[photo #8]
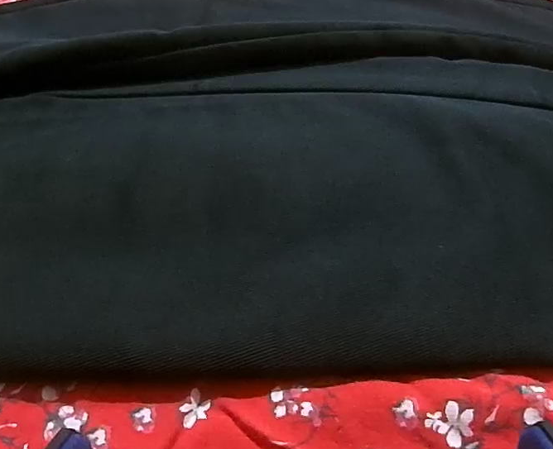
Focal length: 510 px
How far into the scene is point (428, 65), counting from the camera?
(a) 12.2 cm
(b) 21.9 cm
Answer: b
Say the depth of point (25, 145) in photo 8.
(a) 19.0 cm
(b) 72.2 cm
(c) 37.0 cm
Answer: a
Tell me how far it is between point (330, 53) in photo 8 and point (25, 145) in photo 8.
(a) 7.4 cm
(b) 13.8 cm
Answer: b
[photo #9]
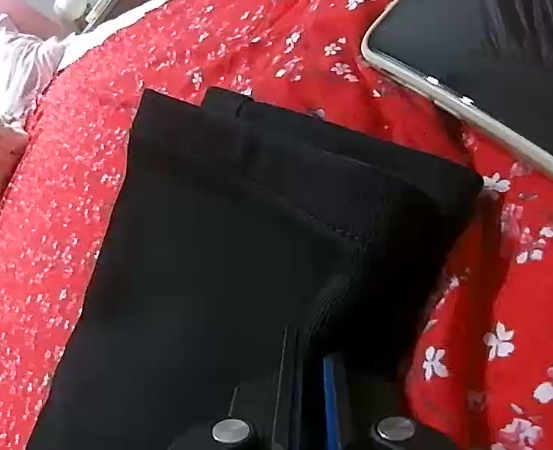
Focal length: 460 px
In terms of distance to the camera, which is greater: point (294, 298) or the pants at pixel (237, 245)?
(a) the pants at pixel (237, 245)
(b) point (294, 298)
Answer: a
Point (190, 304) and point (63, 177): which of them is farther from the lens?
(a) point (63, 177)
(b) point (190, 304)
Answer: a
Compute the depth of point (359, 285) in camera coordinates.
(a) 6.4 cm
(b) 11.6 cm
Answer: b
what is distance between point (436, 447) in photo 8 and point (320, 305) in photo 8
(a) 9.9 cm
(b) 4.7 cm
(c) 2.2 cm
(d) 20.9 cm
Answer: b
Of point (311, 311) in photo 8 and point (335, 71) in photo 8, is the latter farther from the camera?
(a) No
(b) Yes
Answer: b
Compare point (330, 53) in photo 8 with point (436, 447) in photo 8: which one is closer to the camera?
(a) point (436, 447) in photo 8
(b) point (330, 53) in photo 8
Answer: a
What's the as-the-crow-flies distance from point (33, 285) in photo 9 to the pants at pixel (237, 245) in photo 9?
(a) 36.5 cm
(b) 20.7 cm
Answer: a
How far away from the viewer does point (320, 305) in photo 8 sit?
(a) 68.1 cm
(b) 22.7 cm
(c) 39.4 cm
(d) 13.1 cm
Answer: d
